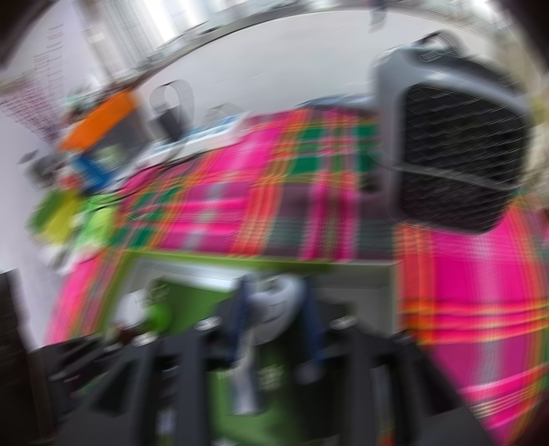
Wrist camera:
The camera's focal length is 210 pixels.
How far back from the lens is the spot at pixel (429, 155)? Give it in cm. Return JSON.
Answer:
{"result_cm": 8.8}
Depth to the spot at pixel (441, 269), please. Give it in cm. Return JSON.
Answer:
{"result_cm": 11.4}
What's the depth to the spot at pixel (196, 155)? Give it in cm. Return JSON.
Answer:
{"result_cm": 33.2}
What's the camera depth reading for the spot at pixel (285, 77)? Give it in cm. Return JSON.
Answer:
{"result_cm": 38.2}
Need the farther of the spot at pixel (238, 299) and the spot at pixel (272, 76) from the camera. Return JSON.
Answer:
{"result": "spot at pixel (272, 76)"}
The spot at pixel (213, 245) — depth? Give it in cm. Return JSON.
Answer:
{"result_cm": 19.7}
